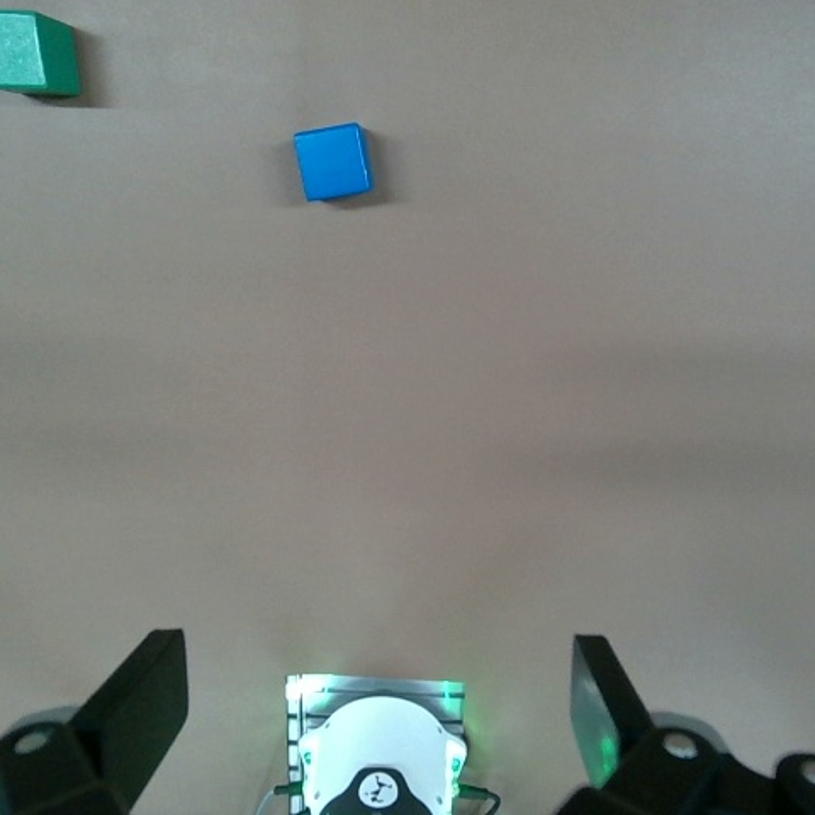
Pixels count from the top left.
Question: What's the approach-axis offset to the blue block located at column 333, row 153 from the fingertips? Measure in mm. Tell me briefly.
Answer: Estimated 355 millimeters.

Question: Is the blue block located at column 333, row 153 positioned to the left or right of the gripper in this frame? Tell me briefly.
Answer: Should be left.

Question: Vertically, in the gripper's view, how far is the blue block located at column 333, row 153 from the jaws' center line? Measure in mm. Tell me briefly.
Answer: 213 millimeters up.

